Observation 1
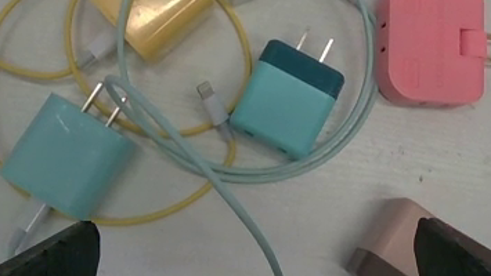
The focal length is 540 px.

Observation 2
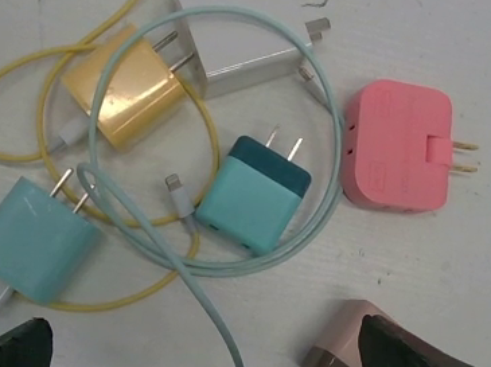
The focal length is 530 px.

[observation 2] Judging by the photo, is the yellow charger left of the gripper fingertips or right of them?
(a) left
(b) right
(a) left
